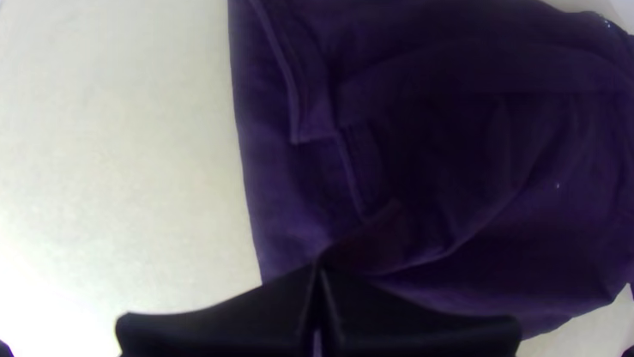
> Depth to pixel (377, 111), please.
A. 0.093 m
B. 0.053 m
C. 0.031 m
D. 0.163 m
D.
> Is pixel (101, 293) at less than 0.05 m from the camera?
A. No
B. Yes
A.
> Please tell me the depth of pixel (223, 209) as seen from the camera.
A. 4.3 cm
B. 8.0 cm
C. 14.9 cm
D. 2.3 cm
C.
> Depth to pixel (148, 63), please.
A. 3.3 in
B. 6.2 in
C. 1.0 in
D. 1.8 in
B.
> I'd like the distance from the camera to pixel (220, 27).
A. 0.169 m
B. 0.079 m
A.
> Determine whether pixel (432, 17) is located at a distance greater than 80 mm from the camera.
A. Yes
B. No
A.
